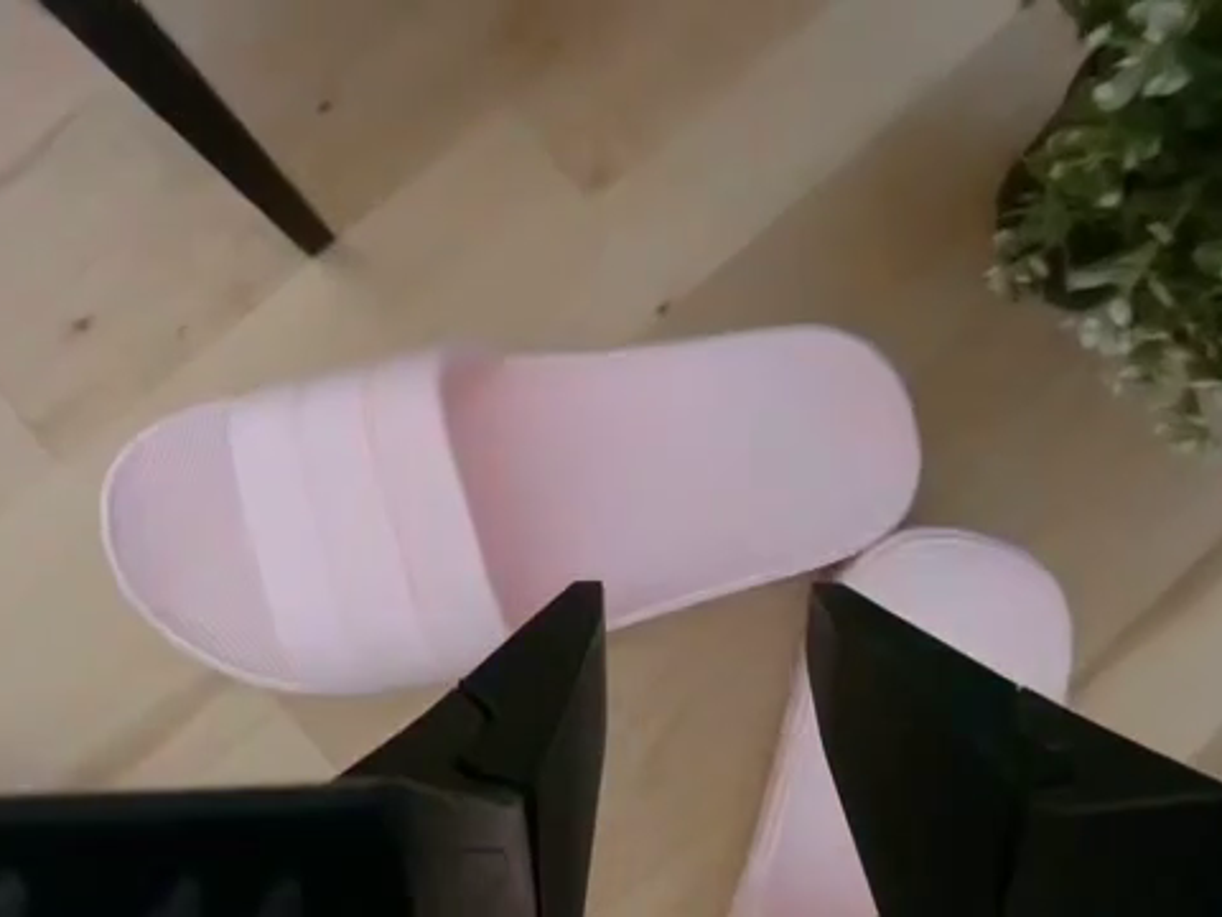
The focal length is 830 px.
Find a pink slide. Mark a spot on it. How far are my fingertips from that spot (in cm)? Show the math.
Where the fingertips would meet: at (709, 611), depth ~ 11.0 cm
Pink slide: at (357, 513), depth ~ 21.9 cm
Forward = object depth - fingertip depth = 21.9 - 11.0 = 10.9 cm
Right of the fingertips ~ -8.3 cm
Down from the fingertips ~ -0.7 cm
Total distance = sqrt(forward**2 + right**2 + down**2) = sqrt(10.9**2 + (-8.3)**2 + (-0.7)**2) = 13.7 cm
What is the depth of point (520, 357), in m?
0.28
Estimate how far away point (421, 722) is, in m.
0.07
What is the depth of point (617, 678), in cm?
28.0
